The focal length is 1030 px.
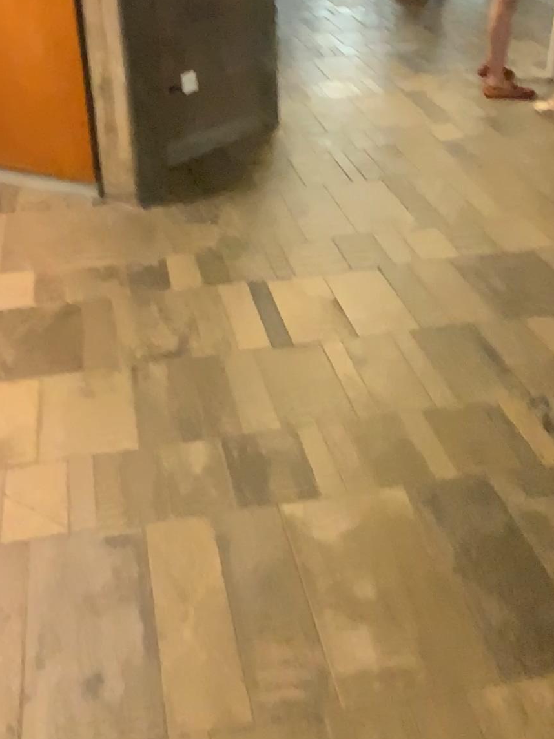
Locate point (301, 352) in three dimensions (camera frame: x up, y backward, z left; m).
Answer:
(0.05, -3.12, -0.07)

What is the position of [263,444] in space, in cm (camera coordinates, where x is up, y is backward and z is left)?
(-19, -268, 4)

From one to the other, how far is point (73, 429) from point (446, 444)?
0.98 m

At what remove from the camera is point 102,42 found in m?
3.94

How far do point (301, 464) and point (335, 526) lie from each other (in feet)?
0.87

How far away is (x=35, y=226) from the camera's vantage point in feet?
13.5

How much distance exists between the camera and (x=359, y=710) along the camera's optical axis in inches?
75.0

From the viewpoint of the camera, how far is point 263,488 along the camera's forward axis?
8.23 ft

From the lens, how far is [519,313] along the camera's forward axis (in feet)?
10.9

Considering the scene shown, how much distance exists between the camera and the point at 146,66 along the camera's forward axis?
4196mm

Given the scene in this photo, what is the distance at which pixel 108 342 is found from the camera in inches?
126

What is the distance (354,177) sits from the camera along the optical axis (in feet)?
14.8

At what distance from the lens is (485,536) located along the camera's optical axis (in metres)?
2.32

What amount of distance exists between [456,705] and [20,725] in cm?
78

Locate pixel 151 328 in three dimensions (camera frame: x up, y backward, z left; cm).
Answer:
(13, -329, 40)

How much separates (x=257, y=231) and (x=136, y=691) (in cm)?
237
